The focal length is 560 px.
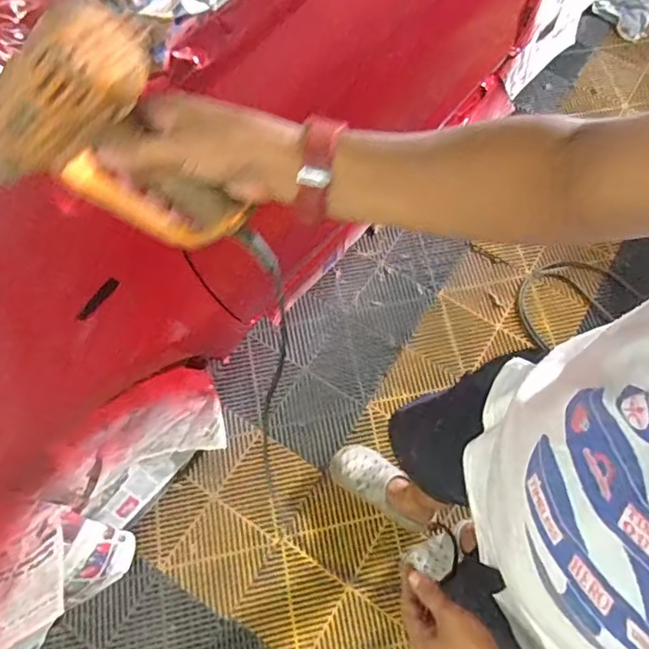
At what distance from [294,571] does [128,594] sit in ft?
1.256

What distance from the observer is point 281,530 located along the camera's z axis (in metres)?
1.416

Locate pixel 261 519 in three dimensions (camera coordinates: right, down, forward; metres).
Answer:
(-0.155, 0.484, 1.423)

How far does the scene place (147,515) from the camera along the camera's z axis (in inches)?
55.38

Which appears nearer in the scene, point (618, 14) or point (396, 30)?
point (396, 30)

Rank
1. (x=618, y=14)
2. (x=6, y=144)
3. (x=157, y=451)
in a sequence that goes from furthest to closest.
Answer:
(x=618, y=14) > (x=157, y=451) > (x=6, y=144)

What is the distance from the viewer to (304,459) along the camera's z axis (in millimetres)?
1473

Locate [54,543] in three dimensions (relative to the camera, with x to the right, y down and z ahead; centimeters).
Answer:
(-47.9, 39.0, 104.3)

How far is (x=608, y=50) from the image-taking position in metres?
1.946

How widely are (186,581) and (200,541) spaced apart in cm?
9.1

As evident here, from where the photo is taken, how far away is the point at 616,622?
33.8 cm

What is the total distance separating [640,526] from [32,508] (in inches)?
37.71

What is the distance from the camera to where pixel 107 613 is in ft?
4.382

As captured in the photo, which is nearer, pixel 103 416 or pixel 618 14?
pixel 103 416

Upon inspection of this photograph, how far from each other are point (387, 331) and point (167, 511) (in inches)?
28.94

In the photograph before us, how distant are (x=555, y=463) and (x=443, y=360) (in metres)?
1.180

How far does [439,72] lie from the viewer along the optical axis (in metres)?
1.530

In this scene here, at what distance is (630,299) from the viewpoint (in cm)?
155.7

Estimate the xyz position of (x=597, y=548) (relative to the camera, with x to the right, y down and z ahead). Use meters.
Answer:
(0.172, 0.140, 0.348)

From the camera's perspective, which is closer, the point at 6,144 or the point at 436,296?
the point at 6,144

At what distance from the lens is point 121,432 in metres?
1.063

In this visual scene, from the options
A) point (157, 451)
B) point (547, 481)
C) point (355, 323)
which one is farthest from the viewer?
point (355, 323)

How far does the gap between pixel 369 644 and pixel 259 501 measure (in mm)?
412
